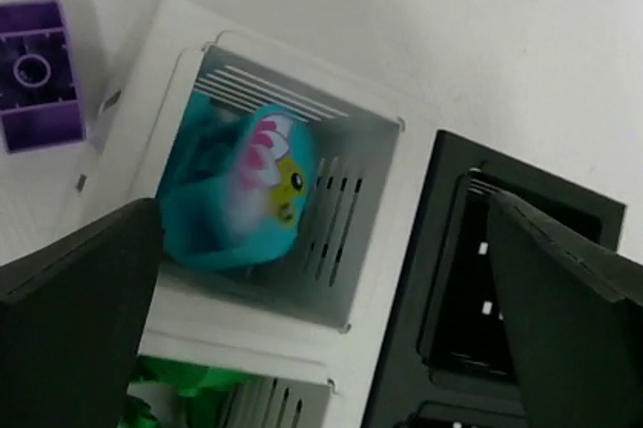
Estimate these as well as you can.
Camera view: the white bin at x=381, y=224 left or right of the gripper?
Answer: right
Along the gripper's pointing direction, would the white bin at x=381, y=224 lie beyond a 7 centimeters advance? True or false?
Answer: False
